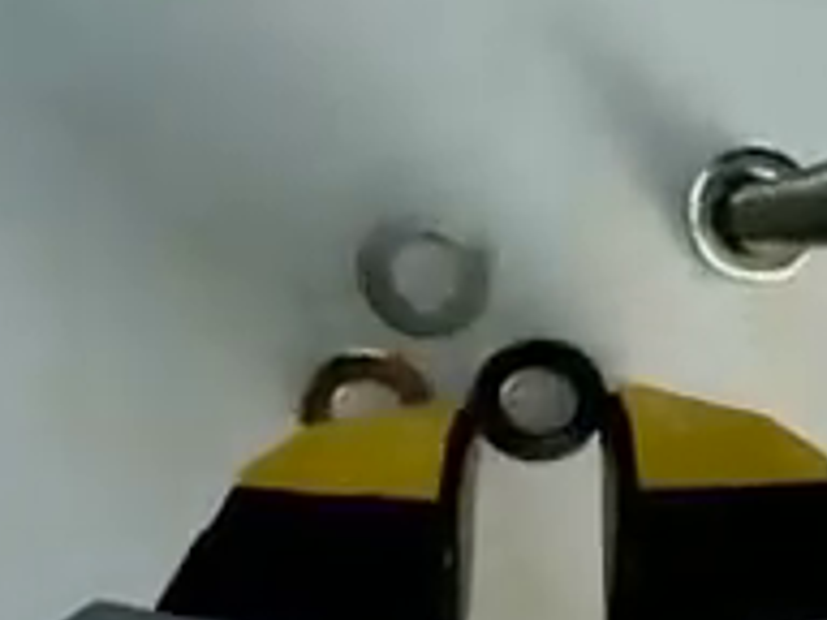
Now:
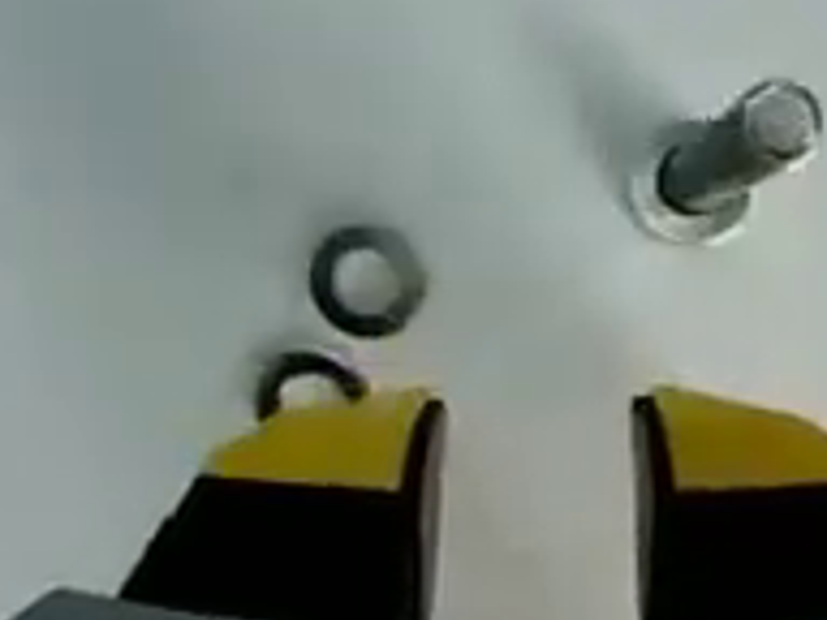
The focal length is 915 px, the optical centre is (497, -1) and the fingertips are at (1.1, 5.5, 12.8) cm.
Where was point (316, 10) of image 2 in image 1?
out of view
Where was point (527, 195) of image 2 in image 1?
[575, 205]
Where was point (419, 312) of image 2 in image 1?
[483, 309]
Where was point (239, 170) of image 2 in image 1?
[263, 162]
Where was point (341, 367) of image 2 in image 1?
[398, 370]
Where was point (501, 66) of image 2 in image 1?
[537, 53]
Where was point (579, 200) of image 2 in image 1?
[632, 218]
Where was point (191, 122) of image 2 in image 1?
[209, 104]
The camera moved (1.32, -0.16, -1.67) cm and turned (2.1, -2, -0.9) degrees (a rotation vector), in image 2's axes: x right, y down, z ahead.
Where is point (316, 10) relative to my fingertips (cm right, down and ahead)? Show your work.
Match in image 1: out of view, so can't triangulate
Depth by eye ≈ 15.8 cm
Right of the camera = (x - centre x) · depth / focal length = (316 - 497) · 15.8 / 915 = -3.1 cm
Down from the camera = (y - centre y) · depth / focal length = (10 - (-1)) · 15.8 / 915 = 0.2 cm
Offset = (right, down, depth) - fingertips = (-3.1, 0.2, 15.8) - (1.1, 5.5, 12.8) = (-4.2, -5.3, 3.0) cm
Between the fingers? no
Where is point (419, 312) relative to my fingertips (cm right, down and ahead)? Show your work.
Match in image 1: (483, 309)
Lens distortion: small
With the camera's turn undone = (483, 309) rotated by (-2.1, 2, 0.9) degrees = (510, 347)
Disparity in x = 510 - 419 = 91 px
Pixels from centre = 510 - 497 = 13 px
Depth = (focal length · move right - pixels from centre · move ahead) / disparity = (915 · 1.32 - 13 · (-1.67)) / 91 = (1207.8 - (-21.71)) / 91 = 1229.51 / 91 = 13.5 cm
Right of the camera ≈ -1.2 cm
Down from the camera ≈ 4.8 cm
Offset = (right, down, depth) - fingertips = (-1.2, 4.8, 13.5) - (1.1, 5.5, 12.8) = (-2.3, -0.7, 0.7) cm
Between the fingers? maybe
